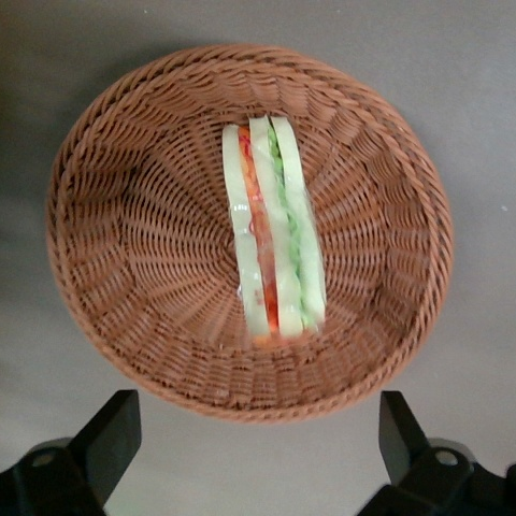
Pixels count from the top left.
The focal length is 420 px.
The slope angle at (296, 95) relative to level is 60 degrees.
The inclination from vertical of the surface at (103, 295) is 30 degrees.
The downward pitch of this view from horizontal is 65 degrees.
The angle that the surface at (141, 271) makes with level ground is 6 degrees.
